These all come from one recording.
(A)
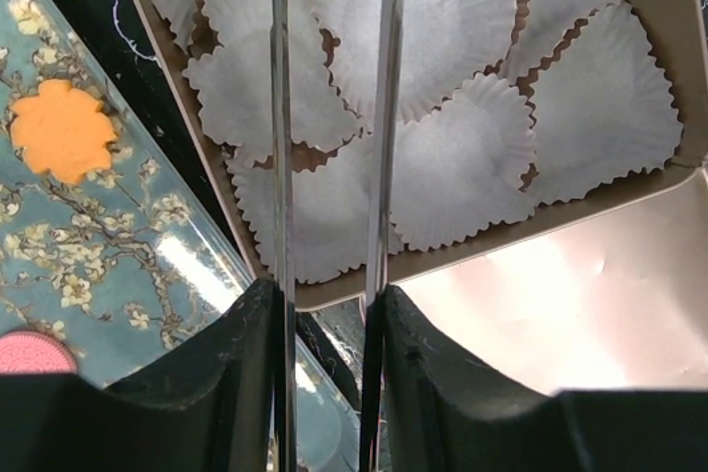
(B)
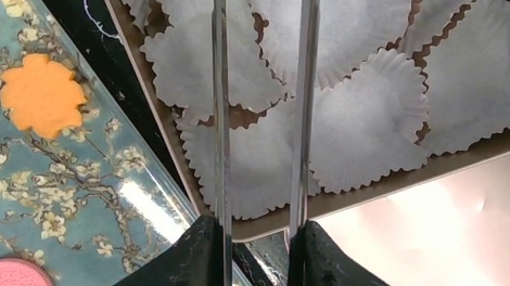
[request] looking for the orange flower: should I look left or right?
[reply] left
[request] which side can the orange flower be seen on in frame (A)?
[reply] left
